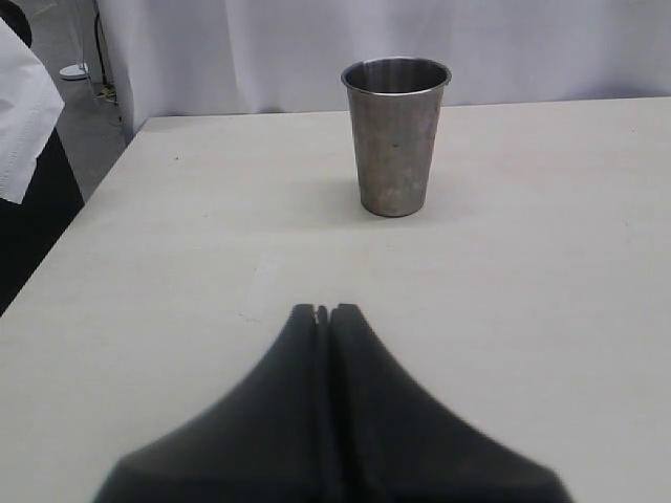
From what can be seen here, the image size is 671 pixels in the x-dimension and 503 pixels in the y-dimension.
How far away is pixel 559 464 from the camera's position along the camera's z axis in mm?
277

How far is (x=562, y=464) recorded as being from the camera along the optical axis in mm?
277
